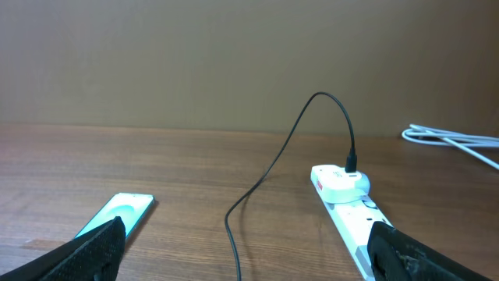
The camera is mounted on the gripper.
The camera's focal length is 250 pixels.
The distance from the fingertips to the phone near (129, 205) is 13.1 in.
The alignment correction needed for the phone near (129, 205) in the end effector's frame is 6.9 in left and 6.8 in down.
